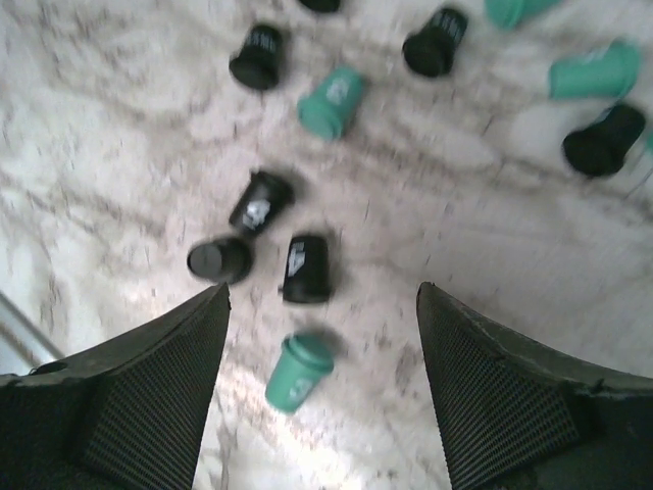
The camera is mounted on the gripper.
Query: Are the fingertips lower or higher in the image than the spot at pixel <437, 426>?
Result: Higher.
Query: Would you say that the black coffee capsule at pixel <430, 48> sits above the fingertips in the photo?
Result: Yes.
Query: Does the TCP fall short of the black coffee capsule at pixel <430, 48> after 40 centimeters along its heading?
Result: No.
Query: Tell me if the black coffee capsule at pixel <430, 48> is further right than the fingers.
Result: Yes.
